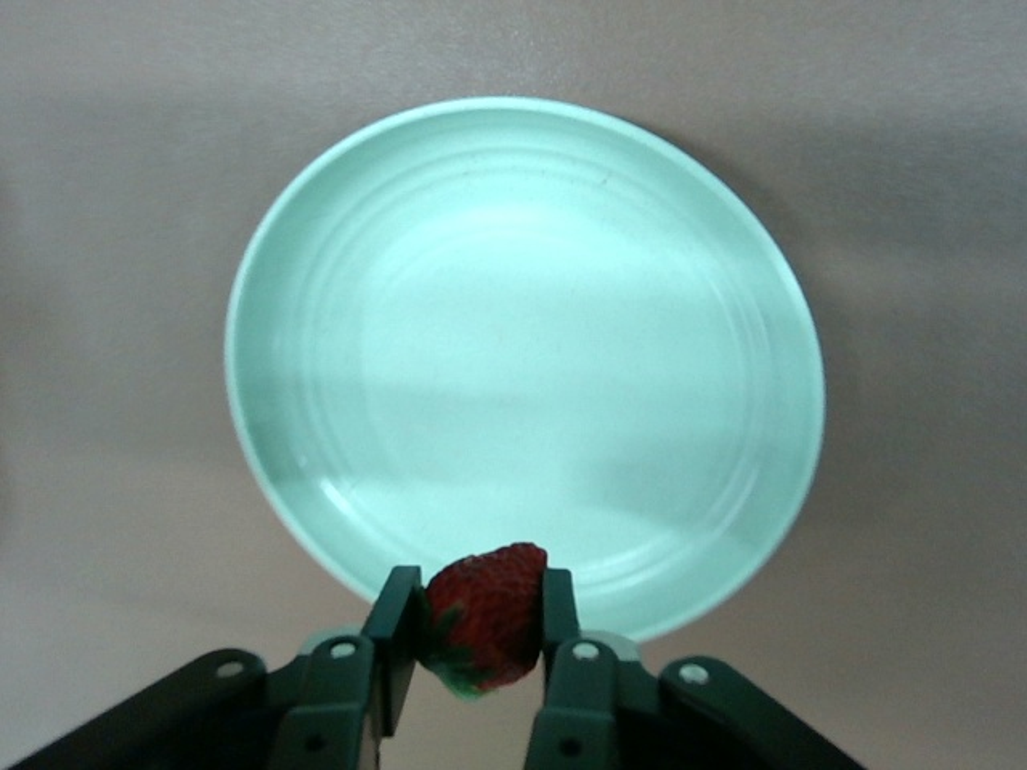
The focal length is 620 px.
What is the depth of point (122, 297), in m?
0.25
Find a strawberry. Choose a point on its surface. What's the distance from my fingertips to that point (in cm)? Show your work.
Where the fingertips would meet: pixel (479, 626), depth ≈ 16.4 cm
Strawberry: pixel (485, 618), depth ≈ 13.8 cm
Ahead = object depth − fingertip depth = 13.8 − 16.4 = -2.6 cm
Right of the fingertips ≈ 0.3 cm
Down from the fingertips ≈ -1.2 cm
Straight-line distance = √(ahead² + right² + down²) = √((-2.6)² + 0.3² + (-1.2)²) = 2.9 cm
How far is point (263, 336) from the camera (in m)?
0.22
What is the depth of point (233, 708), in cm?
10.3
